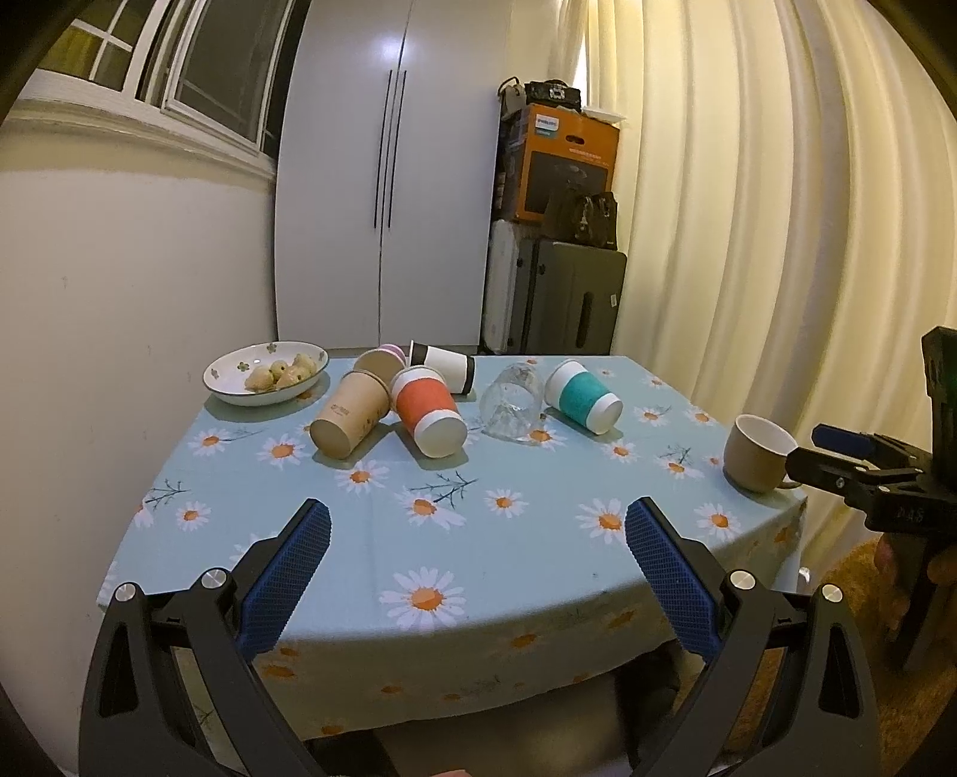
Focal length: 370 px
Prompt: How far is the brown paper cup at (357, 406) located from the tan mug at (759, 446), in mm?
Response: Straight line: 456 millimeters.

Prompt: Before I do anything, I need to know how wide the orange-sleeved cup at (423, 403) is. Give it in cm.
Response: Just about 5.8 centimeters.

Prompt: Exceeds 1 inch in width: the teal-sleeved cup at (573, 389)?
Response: Yes

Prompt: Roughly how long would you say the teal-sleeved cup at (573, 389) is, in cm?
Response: Roughly 10.6 centimeters at its longest.

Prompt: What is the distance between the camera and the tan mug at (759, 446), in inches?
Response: Around 13.1 inches.

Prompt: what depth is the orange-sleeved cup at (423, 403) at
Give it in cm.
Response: The orange-sleeved cup at (423, 403) sits about 38.3 centimeters away.

